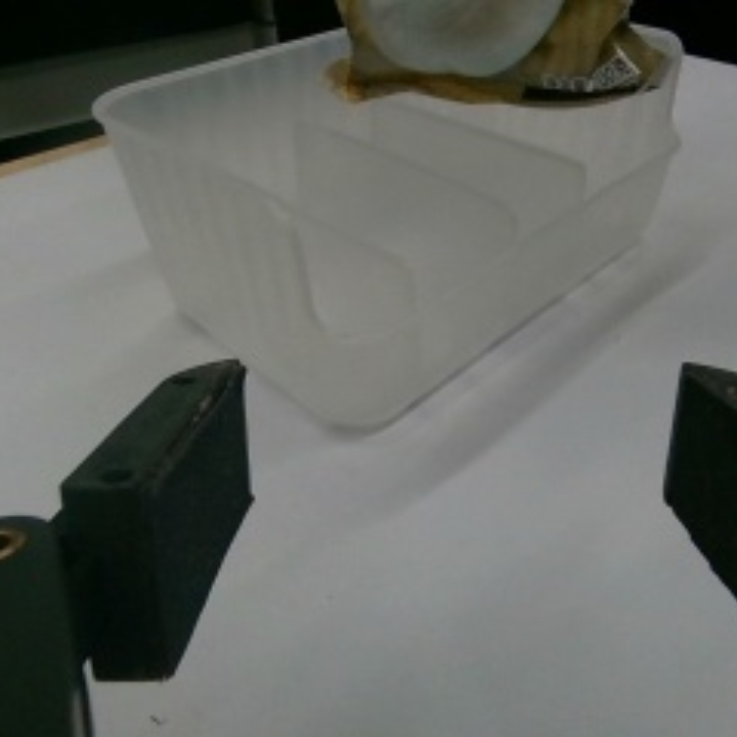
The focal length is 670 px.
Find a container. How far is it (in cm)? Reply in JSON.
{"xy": [357, 290], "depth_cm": 23.9}
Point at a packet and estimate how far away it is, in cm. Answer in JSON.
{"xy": [542, 56], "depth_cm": 23.1}
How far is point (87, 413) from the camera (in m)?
0.247
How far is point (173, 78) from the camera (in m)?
0.257
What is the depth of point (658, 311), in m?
0.297
